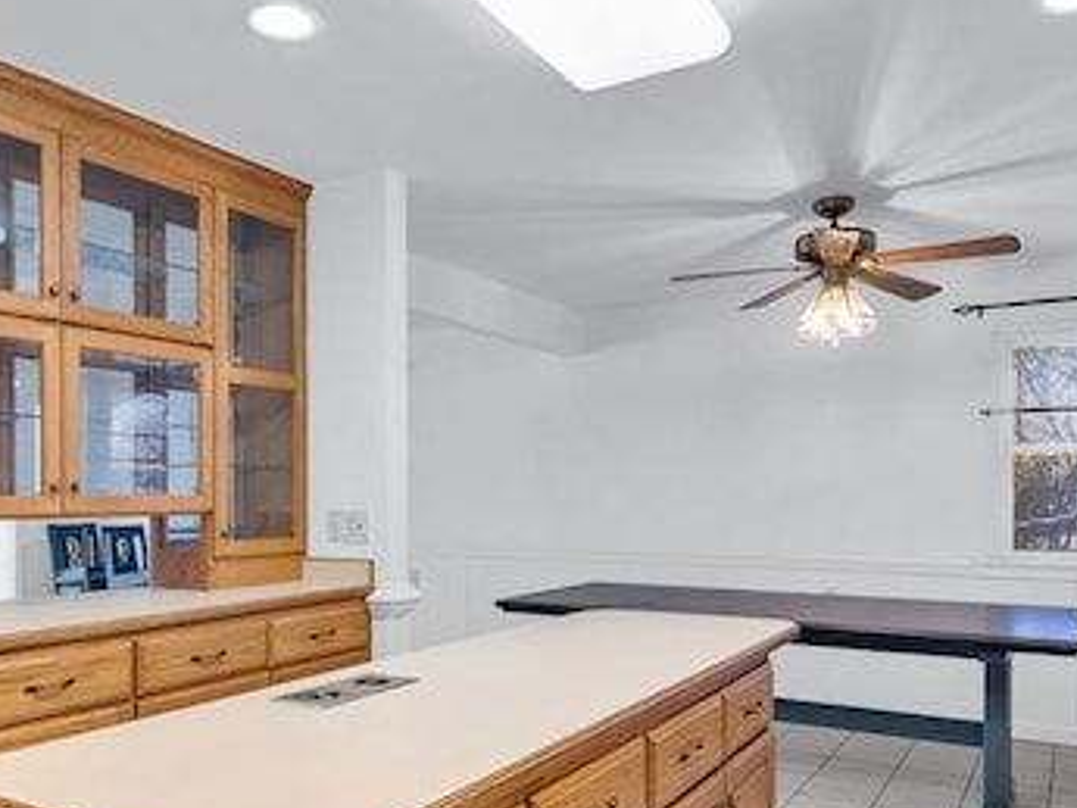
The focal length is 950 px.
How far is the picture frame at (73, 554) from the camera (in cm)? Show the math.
Opposite edges: (76, 522), (76, 592)
Physical span ≈ 24.4 cm
Span in the image = 592 - 522 = 70 px
Depth = focal length × physical span / span in the image = 950 × 24.4 / 70 = 331.1 cm
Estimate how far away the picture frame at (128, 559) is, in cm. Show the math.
Opposite edges: (124, 521), (124, 588)
Physical span ≈ 24.3 cm
Span in the image = 588 - 521 = 67 px
Depth = focal length × physical span / span in the image = 950 × 24.3 / 67 = 344.6 cm
